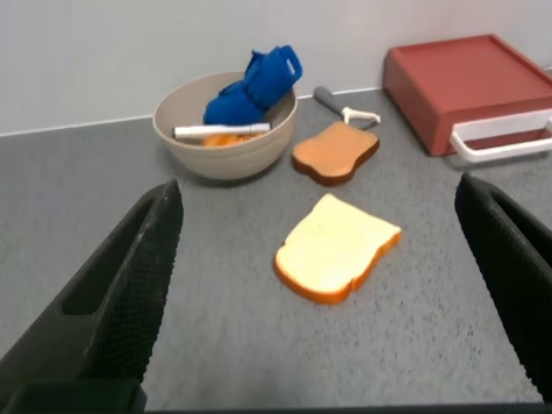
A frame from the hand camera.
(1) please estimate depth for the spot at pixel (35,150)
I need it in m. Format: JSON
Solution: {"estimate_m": 0.656}
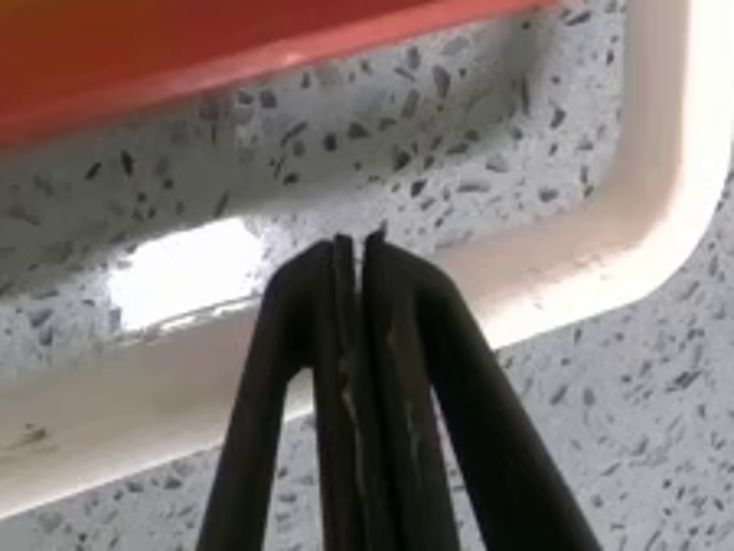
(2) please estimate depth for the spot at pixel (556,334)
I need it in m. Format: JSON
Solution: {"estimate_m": 0.183}
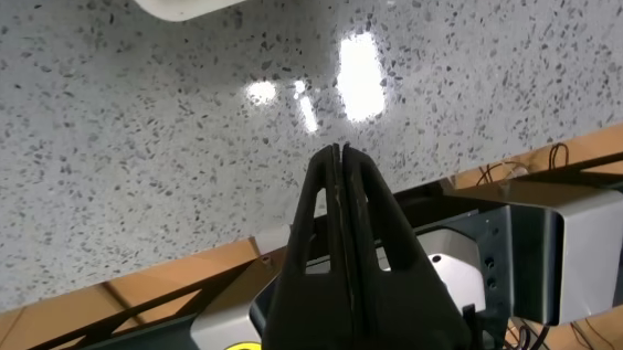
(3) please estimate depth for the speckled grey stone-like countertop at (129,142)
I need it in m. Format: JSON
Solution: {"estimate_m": 0.173}
